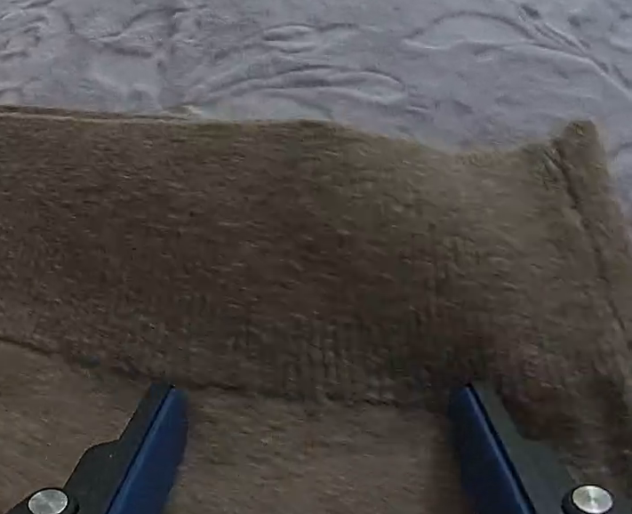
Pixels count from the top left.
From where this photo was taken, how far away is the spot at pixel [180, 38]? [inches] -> The camera is 7.0 inches from the spot at pixel [180, 38].
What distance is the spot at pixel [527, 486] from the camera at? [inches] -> The depth is 3.0 inches.
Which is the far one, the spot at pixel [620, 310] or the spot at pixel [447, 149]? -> The more distant is the spot at pixel [447, 149].
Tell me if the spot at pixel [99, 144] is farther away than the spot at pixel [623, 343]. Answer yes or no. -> yes
